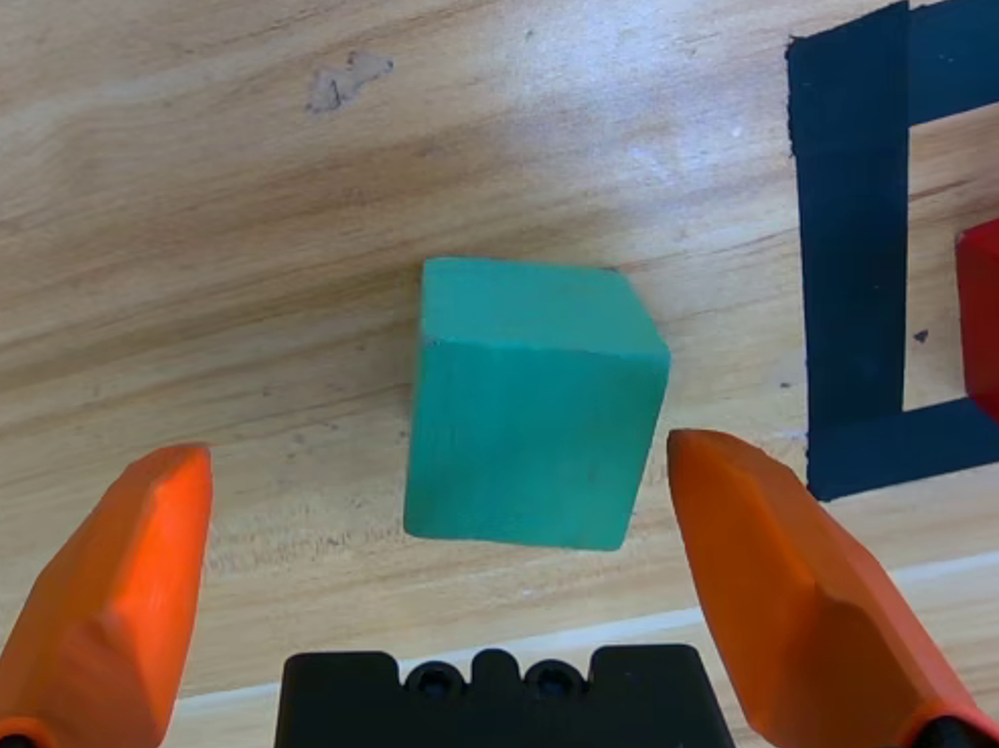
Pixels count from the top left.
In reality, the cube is 40 mm wide.
